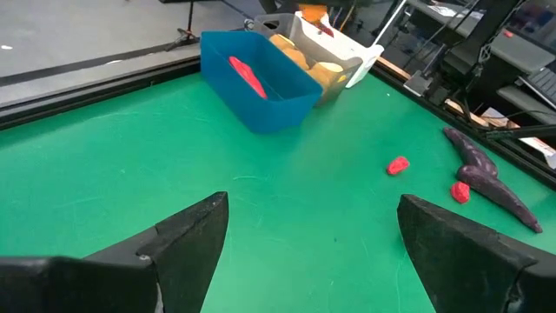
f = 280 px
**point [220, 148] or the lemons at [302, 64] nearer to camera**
point [220, 148]

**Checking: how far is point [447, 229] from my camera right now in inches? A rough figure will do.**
around 3 inches

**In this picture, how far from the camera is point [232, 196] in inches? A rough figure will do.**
around 13 inches

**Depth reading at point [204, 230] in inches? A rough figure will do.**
around 3 inches

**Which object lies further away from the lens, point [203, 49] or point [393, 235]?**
point [203, 49]

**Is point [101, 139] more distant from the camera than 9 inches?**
yep

